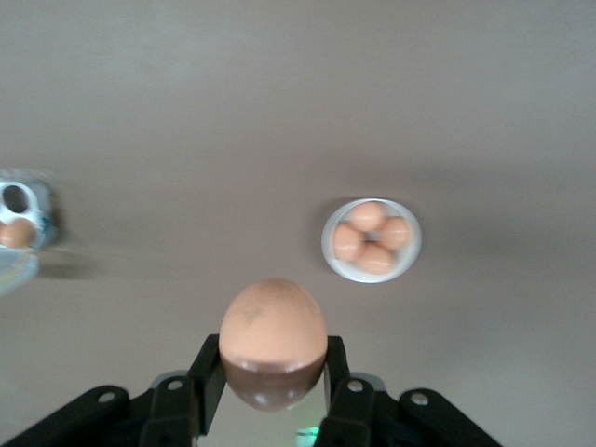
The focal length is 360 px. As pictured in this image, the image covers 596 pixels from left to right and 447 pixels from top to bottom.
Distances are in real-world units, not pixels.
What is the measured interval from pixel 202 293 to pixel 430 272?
0.347 metres

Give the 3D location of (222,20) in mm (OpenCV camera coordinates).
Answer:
(-94, -245, 429)

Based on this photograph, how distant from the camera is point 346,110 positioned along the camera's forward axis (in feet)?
1.505

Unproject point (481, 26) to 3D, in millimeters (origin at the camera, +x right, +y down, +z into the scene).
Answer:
(214, -234, 421)

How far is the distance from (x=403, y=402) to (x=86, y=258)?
1.852 ft

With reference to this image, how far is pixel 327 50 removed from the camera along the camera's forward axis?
436 millimetres

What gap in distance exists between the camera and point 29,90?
0.465m

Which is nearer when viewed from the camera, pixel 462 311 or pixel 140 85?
pixel 140 85

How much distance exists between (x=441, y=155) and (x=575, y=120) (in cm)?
16.9

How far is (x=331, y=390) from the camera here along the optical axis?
4.77 inches

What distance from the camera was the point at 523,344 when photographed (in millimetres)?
569

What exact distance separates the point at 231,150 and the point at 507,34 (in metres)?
0.365

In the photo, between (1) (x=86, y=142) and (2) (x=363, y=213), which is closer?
(2) (x=363, y=213)

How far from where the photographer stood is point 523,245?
1.681ft

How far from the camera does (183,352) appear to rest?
0.598m

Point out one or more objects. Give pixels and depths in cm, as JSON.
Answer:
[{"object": "egg", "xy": [272, 324], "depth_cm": 14.0}]

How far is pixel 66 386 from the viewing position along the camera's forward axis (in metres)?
0.633

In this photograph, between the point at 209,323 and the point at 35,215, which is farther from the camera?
the point at 209,323
